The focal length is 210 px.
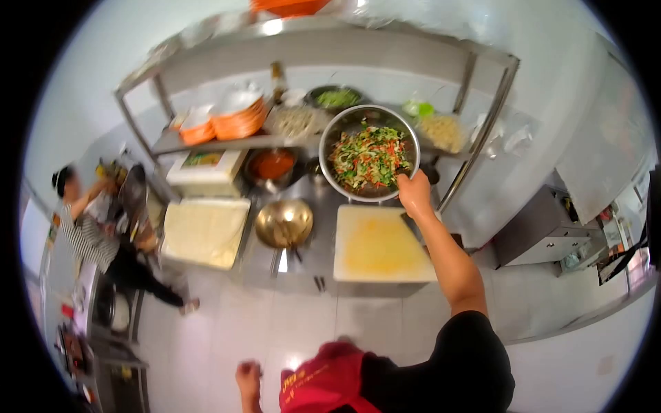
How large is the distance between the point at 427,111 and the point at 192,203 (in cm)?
116.0

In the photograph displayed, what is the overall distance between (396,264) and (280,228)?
0.511 m

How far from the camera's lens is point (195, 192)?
905 millimetres

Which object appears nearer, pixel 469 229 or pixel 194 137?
pixel 194 137

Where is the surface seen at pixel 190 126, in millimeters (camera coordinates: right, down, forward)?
(-564, -339, 581)

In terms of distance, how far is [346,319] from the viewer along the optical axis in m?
1.416

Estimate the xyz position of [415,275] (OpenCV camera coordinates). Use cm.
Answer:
(31.5, 24.6, 84.5)

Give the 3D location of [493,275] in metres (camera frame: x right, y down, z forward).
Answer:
(1.617, 0.615, 1.777)

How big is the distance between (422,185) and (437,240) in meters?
0.119

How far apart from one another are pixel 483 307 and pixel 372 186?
0.390m

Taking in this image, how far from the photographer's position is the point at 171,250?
2.702 ft

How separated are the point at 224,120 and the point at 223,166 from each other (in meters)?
0.311

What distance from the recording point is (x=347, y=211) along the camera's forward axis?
0.951 metres

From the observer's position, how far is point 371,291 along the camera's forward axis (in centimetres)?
142.8

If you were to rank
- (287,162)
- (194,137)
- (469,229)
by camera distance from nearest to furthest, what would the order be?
1. (194,137)
2. (287,162)
3. (469,229)

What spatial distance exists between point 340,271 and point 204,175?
0.751m

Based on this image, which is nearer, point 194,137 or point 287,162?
point 194,137

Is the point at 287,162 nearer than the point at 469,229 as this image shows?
Yes

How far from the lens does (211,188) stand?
87.9 centimetres

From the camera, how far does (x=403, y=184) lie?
1.407 feet

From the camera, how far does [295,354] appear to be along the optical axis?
129.8cm

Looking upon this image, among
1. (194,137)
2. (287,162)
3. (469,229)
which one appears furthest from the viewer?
(469,229)

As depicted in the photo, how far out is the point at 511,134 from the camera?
73.3 centimetres
